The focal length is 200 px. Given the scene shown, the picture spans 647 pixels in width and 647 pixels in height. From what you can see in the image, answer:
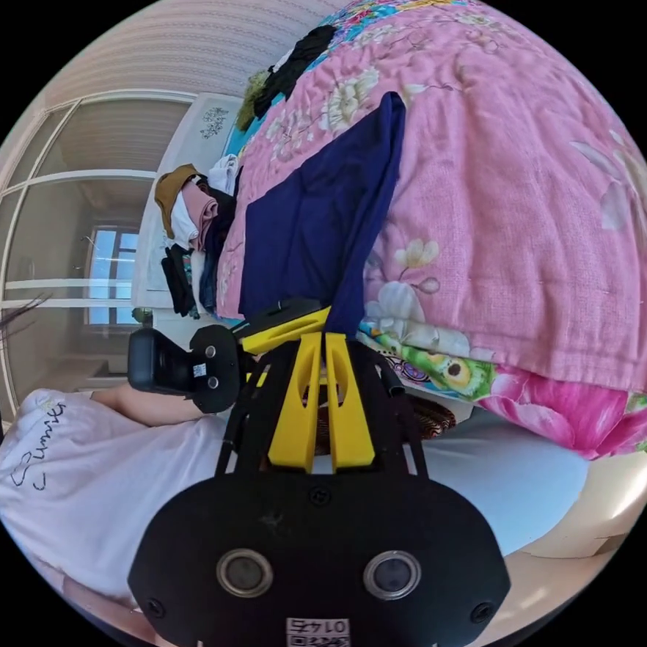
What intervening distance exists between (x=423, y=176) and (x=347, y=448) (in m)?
0.230

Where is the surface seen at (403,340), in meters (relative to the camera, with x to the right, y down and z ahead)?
(0.078, 0.015, 0.189)

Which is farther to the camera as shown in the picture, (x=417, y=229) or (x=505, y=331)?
(x=417, y=229)

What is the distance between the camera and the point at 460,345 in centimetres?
15.4

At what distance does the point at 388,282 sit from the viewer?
0.197 meters

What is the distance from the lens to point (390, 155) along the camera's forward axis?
0.173 meters

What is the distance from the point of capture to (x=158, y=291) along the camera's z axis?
110.5 centimetres

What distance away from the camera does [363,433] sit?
6.4 cm

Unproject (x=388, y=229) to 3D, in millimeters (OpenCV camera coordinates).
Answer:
(66, -96, 192)

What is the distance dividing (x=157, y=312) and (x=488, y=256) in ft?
5.494

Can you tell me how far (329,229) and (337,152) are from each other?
12.5 centimetres

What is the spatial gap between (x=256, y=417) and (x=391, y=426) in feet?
0.161

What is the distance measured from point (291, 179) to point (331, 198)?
0.559 ft

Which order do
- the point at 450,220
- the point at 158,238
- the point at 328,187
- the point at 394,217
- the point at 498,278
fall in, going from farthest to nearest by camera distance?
the point at 158,238
the point at 328,187
the point at 394,217
the point at 450,220
the point at 498,278

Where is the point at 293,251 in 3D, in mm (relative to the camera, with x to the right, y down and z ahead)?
(-50, -120, 329)

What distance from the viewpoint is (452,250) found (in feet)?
0.481

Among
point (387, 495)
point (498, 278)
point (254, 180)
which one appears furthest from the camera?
point (254, 180)

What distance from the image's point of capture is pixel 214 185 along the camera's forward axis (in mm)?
686

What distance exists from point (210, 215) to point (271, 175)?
1.109 feet

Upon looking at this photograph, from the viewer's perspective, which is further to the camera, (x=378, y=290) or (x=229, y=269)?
(x=229, y=269)

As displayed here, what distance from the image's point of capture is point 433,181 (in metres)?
0.153

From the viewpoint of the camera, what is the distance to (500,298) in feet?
0.391

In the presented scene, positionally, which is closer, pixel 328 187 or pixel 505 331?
pixel 505 331
